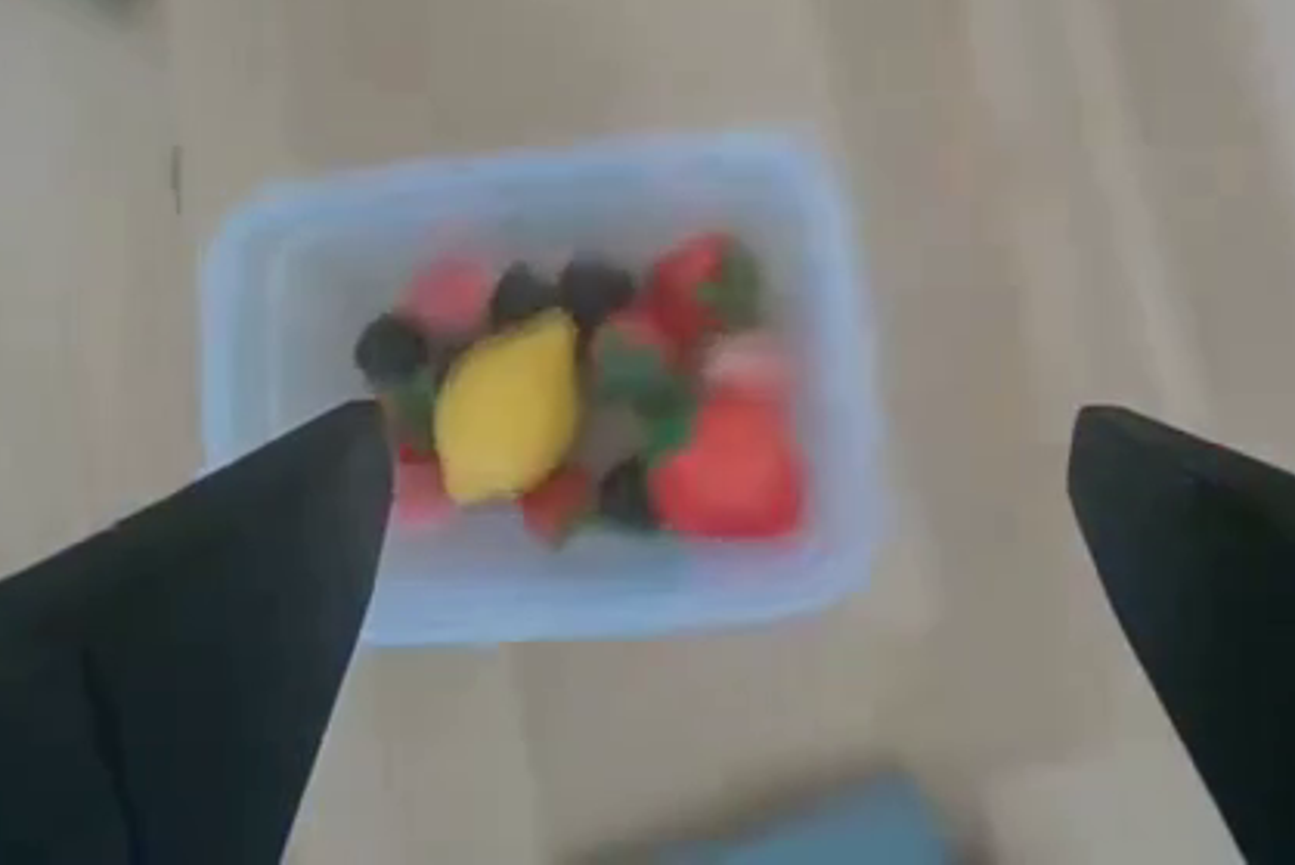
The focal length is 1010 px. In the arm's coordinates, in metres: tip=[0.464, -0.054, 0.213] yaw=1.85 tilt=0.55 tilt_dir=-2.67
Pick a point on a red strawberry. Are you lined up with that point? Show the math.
Red strawberry: at (729, 472)
Spot straight below the gripper: (736, 487)
Offset right in the image: about -0.002 m
Offset up in the image: about 0.005 m
Image right, in the arm's axes = (cos(yaw), sin(yaw)) = (cos(1.85), sin(1.85)) = (-0.276, 0.961)
Image up, in the arm's axes = (-sin(yaw), cos(yaw)) = (-0.961, -0.276)
Move = offset right * image right + offset up * image up = -0.002 * (-0.276, 0.961) + 0.005 * (-0.961, -0.276) = (-0.004, -0.003) m
Goal = tip + move = (0.464, -0.054) + (-0.004, -0.003) = (0.460, -0.057) m
Distance to move = sqrt((-0.004)^2 + (-0.003)^2) = 0.005 m
Lined up (within 0.02 m)? 0.005 < 0.02, so yes
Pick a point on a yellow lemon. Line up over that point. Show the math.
Yellow lemon: at (509, 401)
Spot straight below the gripper: (736, 487)
Offset right in the image: about -0.066 m
Offset up in the image: about 0.025 m
Image right, in the arm's axes = (cos(yaw), sin(yaw)) = (cos(1.85), sin(1.85)) = (-0.276, 0.961)
Image up, in the arm's axes = (-sin(yaw), cos(yaw)) = (-0.961, -0.276)
Move = offset right * image right + offset up * image up = -0.066 * (-0.276, 0.961) + 0.025 * (-0.961, -0.276) = (-0.006, -0.070) m
Goal = tip + move = (0.464, -0.054) + (-0.006, -0.070) = (0.458, -0.124) m
Distance to move = sqrt((-0.006)^2 + (-0.070)^2) = 0.070 m
Lined up before moving (within 0.02 m)? 0.070 >= 0.02, so no
